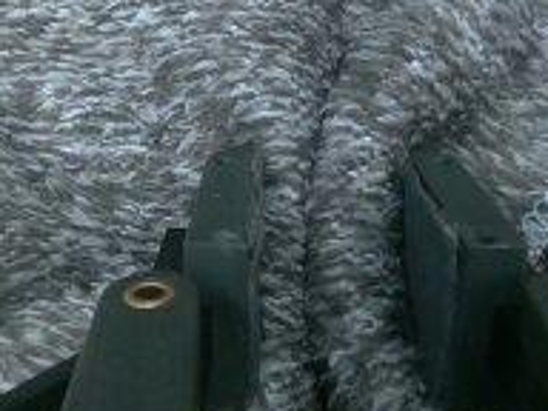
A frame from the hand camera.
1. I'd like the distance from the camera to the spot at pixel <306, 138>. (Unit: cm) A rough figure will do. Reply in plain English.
In camera coordinates, the spot at pixel <306, 138> has a depth of 10 centimetres.
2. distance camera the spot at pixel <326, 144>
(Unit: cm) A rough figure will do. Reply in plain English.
The depth of the spot at pixel <326, 144> is 10 centimetres.
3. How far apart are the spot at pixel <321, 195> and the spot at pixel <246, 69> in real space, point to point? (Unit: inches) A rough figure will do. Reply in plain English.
The vector from the spot at pixel <321, 195> to the spot at pixel <246, 69> has a length of 1 inch.
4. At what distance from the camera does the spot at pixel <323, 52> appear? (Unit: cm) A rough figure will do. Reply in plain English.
From the lens, the spot at pixel <323, 52> is about 11 centimetres away.
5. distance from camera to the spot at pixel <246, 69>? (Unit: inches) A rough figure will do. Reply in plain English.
The spot at pixel <246, 69> appears at a camera distance of 4 inches.
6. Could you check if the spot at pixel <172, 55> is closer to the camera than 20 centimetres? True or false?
true
